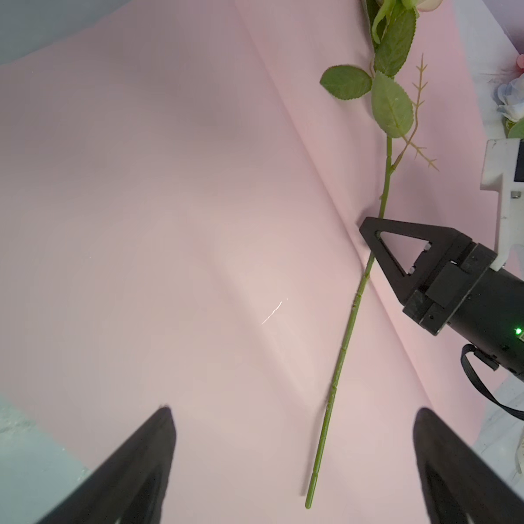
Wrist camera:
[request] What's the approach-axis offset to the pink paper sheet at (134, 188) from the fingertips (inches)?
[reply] 5.3 in
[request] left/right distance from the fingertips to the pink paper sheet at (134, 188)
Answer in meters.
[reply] left by 0.107 m
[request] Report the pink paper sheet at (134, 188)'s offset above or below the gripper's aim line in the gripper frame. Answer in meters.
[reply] up by 0.039 m
